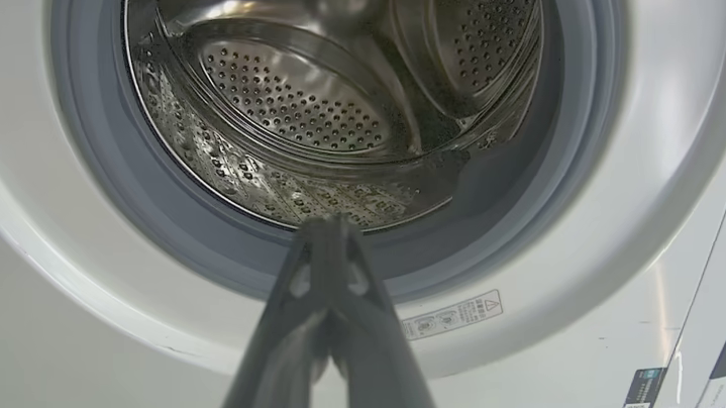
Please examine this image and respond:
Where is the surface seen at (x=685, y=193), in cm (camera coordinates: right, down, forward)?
(20.3, -0.7, 32.4)

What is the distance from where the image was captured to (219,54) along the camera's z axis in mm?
684

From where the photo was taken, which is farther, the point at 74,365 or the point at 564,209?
the point at 74,365

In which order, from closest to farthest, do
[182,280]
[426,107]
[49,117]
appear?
[49,117], [182,280], [426,107]

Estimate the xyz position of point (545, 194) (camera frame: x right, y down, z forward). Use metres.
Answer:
(0.120, -0.006, 0.338)

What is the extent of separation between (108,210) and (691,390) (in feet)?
1.600

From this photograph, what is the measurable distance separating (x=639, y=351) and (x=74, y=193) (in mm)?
444

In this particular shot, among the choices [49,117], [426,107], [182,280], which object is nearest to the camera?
[49,117]

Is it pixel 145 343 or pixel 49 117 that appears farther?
pixel 145 343

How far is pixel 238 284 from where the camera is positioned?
15.49 inches

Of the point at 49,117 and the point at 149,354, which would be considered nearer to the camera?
the point at 49,117

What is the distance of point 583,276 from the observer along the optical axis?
0.372 metres

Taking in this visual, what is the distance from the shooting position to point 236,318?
416 mm

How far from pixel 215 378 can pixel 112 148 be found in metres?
0.216

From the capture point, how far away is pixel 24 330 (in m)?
0.408

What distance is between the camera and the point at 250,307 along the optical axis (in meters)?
0.408

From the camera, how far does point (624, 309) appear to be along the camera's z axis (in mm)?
370

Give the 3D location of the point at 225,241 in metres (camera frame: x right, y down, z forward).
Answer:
(-0.111, 0.031, 0.398)

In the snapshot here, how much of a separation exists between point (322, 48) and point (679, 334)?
1.684 feet

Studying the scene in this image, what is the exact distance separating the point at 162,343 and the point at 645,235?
0.378 meters

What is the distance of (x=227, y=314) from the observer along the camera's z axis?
0.414 meters

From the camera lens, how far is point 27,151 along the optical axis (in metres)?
0.335

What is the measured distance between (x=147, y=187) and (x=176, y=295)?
0.099m
